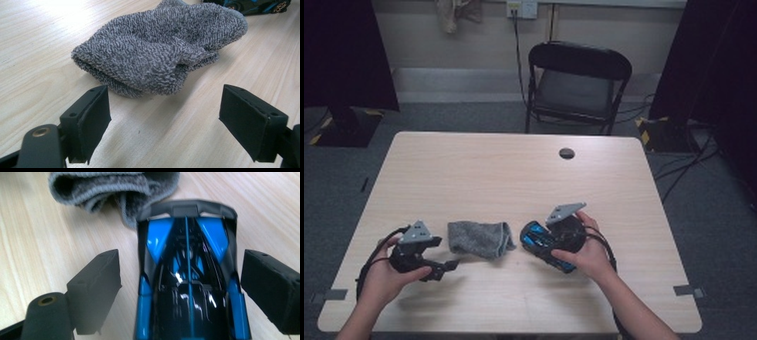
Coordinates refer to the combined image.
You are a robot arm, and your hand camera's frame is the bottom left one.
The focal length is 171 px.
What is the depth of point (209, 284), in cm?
9.4
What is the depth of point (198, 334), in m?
0.08
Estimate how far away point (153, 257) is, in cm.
10.9
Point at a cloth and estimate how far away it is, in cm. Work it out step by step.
Pixel: (109, 178)
Endpoints: (51, 192), (173, 192)
Apparent size = 173 − 51 = 122 px
True size ≈ 9.9 cm
Distance from the camera = focal length × true size ÷ apparent size = 171 × 9.9 ÷ 122 = 13.9 cm
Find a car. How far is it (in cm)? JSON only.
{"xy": [187, 272], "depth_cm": 9.8}
